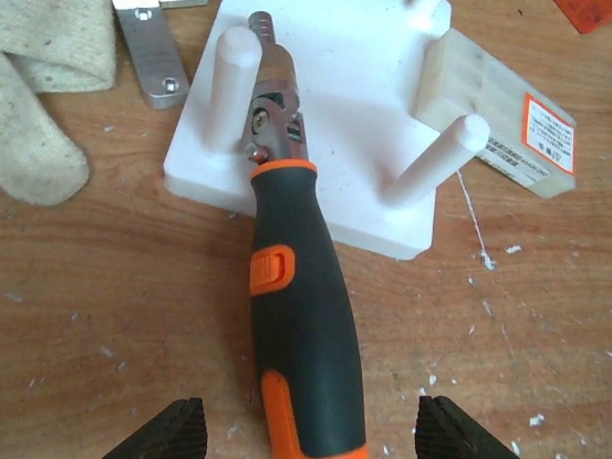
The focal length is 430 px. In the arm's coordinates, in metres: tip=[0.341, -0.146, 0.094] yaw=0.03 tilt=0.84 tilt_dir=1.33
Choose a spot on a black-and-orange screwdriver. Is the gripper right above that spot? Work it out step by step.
Black-and-orange screwdriver: at (300, 327)
Spot straight below the gripper: (265, 420)
Gap right in the image ≈ 0.008 m
Gap up in the image ≈ 0.029 m
Image right, in the arm's axes = (cos(yaw), sin(yaw)) = (cos(0.03), sin(0.03)) = (1.000, 0.030)
Image up, in the arm's axes = (-sin(yaw), cos(yaw)) = (-0.030, 1.000)
Move = gap right × image right + gap up × image up = 0.008 × (1.000, 0.030) + 0.029 × (-0.030, 1.000) = (0.007, 0.029) m
Goal = tip + move = (0.341, -0.146) + (0.007, 0.029) = (0.348, -0.117) m
Length of the move = √(0.007² + 0.029²) = 0.030 m
Lined up (within 0.02 m)? 0.030 ≥ 0.02, so no
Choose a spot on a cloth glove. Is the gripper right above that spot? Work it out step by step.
Cloth glove: at (23, 95)
Spot straight below the gripper: (265, 420)
Gap right in the image ≈ -0.096 m
Gap up in the image ≈ 0.115 m
Image right, in the arm's axes = (cos(yaw), sin(yaw)) = (cos(0.03), sin(0.03)) = (1.000, 0.030)
Image up, in the arm's axes = (-sin(yaw), cos(yaw)) = (-0.030, 1.000)
Move = gap right × image right + gap up × image up = -0.096 × (1.000, 0.030) + 0.115 × (-0.030, 1.000) = (-0.099, 0.112) m
Goal = tip + move = (0.341, -0.146) + (-0.099, 0.112) = (0.242, -0.034) m
Length of the move = √((-0.099)² + 0.112²) = 0.149 m
Lined up (within 0.02 m)? 0.149 ≥ 0.02, so no
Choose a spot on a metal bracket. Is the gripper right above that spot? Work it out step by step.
Metal bracket: at (151, 51)
Spot straight below the gripper: (265, 420)
Gap right in the image ≈ -0.055 m
Gap up in the image ≈ 0.156 m
Image right, in the arm's axes = (cos(yaw), sin(yaw)) = (cos(0.03), sin(0.03)) = (1.000, 0.030)
Image up, in the arm's axes = (-sin(yaw), cos(yaw)) = (-0.030, 1.000)
Move = gap right × image right + gap up × image up = -0.055 × (1.000, 0.030) + 0.156 × (-0.030, 1.000) = (-0.060, 0.154) m
Goal = tip + move = (0.341, -0.146) + (-0.060, 0.154) = (0.281, 0.008) m
Length of the move = √((-0.060)² + 0.154²) = 0.165 m
Lined up (within 0.02 m)? 0.165 ≥ 0.02, so no
